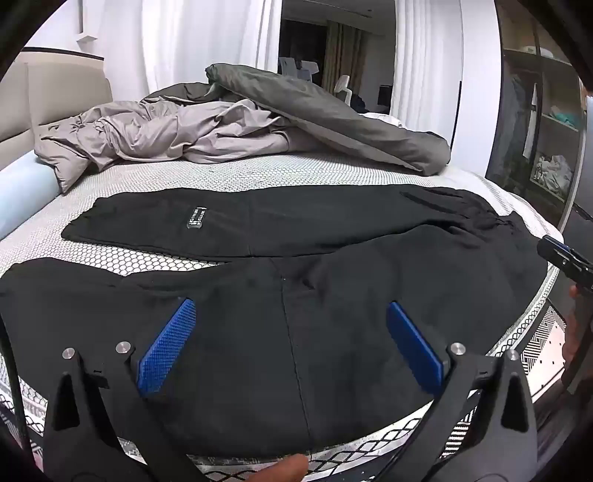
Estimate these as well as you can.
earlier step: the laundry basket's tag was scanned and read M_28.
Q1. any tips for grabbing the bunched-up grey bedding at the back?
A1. pinch a loose fold and lift slowly

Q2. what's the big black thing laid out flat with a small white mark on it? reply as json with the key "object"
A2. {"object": "pair of trousers"}

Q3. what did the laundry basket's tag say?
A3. it said M_28

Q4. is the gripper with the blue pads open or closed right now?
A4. it's open, with the two blue pads well apart.

Q5. Camera-to-bed at <222, 174> range? Measure in centimetres.
A5. Roughly 61.4 centimetres

